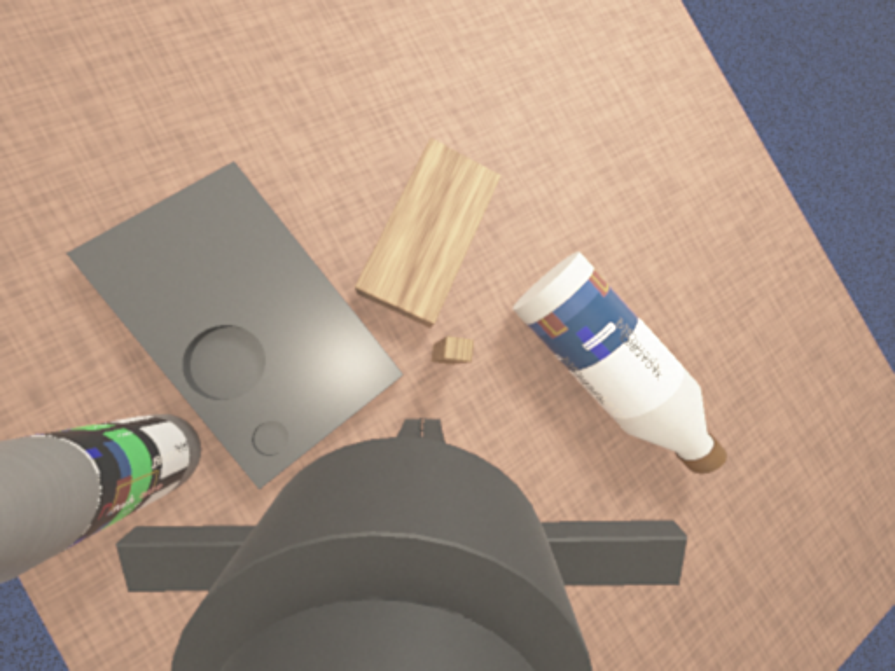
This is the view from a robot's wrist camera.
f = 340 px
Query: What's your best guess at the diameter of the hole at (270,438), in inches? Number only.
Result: 0.9
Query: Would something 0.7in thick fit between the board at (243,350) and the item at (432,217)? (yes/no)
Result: no
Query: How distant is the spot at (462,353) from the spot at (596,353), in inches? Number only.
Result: 3.7
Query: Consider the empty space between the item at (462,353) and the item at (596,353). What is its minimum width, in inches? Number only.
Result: 1.9
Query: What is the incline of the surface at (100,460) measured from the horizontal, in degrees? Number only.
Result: 90
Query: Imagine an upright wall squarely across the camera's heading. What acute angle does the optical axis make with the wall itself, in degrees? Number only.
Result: 13
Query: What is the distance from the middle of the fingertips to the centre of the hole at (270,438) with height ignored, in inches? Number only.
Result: 3.5
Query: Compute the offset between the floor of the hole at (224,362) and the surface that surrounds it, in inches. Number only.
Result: 0.4
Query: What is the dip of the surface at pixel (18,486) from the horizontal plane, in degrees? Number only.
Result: 65
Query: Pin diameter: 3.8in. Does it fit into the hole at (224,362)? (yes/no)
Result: no
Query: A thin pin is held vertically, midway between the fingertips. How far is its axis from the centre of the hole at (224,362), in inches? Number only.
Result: 4.8
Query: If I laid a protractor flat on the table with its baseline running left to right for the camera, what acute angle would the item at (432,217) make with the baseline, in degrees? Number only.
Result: 66
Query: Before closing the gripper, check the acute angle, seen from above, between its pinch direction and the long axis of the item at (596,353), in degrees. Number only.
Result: 46
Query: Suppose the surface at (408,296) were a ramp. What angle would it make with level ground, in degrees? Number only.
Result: 0
